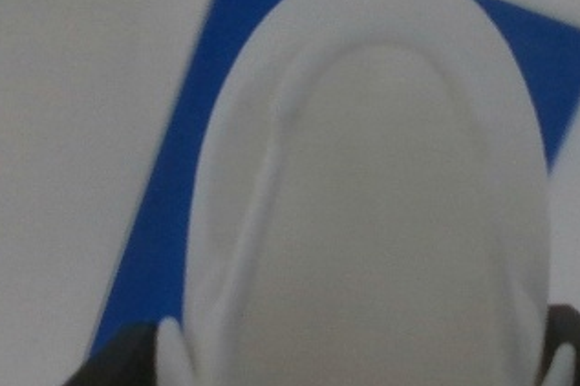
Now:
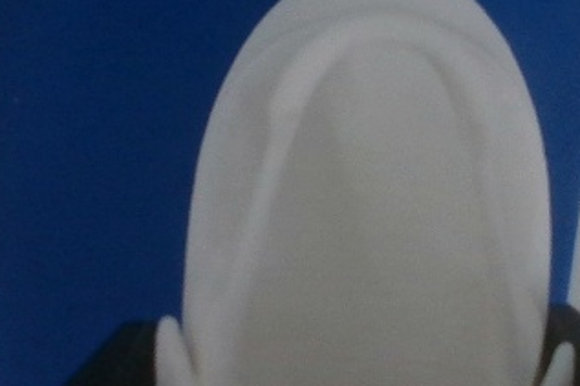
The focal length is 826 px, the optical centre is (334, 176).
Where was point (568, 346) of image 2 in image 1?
on the gripper
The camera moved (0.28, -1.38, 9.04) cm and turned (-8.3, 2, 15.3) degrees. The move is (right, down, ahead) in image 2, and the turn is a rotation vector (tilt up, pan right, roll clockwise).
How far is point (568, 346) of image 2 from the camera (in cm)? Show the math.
In image 1: it moves with the camera, so can't triangulate
Depth by eye ≈ 10.3 cm
